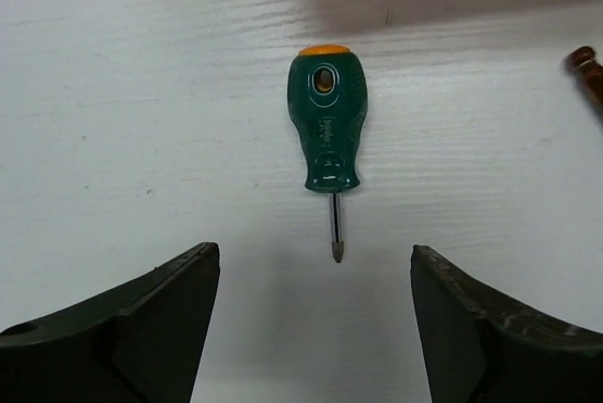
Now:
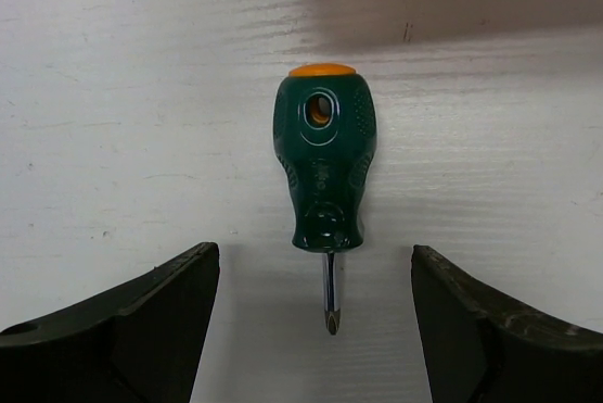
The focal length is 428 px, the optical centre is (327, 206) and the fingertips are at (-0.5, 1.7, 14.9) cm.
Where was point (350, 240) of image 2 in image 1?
[350, 181]
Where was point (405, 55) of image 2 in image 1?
[387, 37]
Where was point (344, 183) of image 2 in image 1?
[344, 136]
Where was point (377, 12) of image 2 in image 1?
[364, 3]
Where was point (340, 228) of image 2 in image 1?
[342, 171]
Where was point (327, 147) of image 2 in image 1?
[331, 108]
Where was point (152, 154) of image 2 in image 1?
[186, 124]
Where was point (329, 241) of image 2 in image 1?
[334, 183]
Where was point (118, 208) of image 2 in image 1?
[160, 169]
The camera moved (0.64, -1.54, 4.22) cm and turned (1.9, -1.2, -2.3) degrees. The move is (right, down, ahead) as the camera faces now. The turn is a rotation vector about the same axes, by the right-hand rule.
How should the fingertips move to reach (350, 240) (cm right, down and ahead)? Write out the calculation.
Same point in image 1: (350, 181)
Lens distortion: small
Without the rotation = (350, 181) rotated by (-1.9, 1.2, 2.3) degrees = (360, 196)
Shift in y = 196 − 240 = -44 px
Pixels from centre = 196 − 206 = -10 px
Depth = (focal length × move down − pixels from centre × move ahead) ÷ shift = (428 × (-1.54) − (-10) × 4.22) ÷ (-44) = (-659.12 − (-42.2)) ÷ (-44) = -616.92 ÷ (-44) = 14.0 cm
Right of the camera = (x − centre x) × depth ÷ focal length = (350 − 327) × 14.0 ÷ 428 = 0.8 cm
Down from the camera = (y − centre y) × depth ÷ focal length = (240 − 206) × 14.0 ÷ 428 = 1.1 cm
From the fingertips = (right, down, depth) − fingertips = (0.8, 1.1, 14.0) − (-0.5, 1.7, 14.9) = (1.3, -0.6, -0.9) cm
Between the fingers? maybe
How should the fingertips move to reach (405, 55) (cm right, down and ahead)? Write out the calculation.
Same point in image 1: (387, 37)
Lens distortion: small
Without the rotation = (387, 37) rotated by (-1.9, 1.2, 2.3) degrees = (402, 55)
Shift in x = 402 − 405 = -3 px, too small to triangulate
Estimated depth ≈ 15.2 cm
Right of the camera = (x − centre x) × depth ÷ focal length = (405 − 327) × 15.2 ÷ 428 = 2.8 cm
Down from the camera = (y − centre y) × depth ÷ focal length = (55 − 206) × 15.2 ÷ 428 = -5.4 cm
From the fingertips = (right, down, depth) − fingertips = (2.8, -5.4, 15.2) − (-0.5, 1.7, 14.9) = (3.3, -7.1, 0.3) cm
Between the fingers? no
